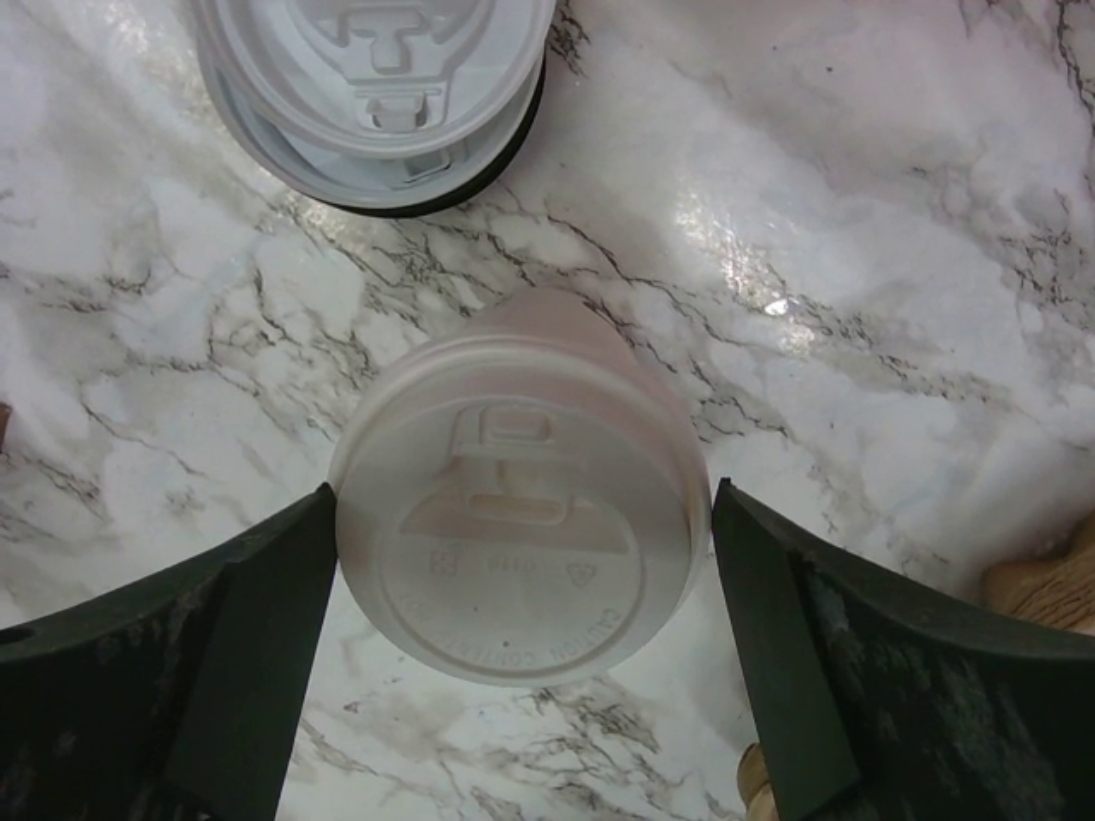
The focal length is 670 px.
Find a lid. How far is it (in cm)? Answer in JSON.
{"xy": [366, 77], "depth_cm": 17.8}
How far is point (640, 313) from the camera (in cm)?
24.5
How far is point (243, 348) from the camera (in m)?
0.257
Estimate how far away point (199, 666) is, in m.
0.088
